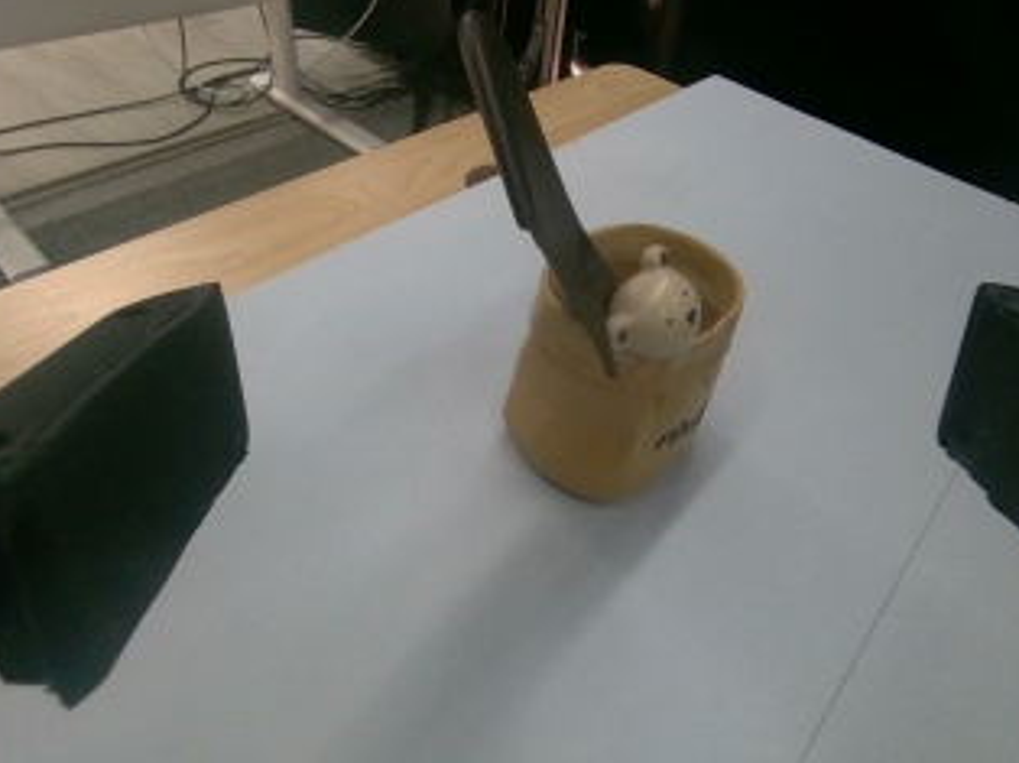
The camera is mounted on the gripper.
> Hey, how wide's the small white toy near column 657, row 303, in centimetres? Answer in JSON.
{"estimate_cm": 2.6}
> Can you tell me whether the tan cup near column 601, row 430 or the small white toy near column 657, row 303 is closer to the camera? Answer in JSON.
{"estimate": "small white toy"}
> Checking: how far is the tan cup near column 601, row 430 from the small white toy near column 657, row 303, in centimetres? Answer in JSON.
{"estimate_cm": 5.9}
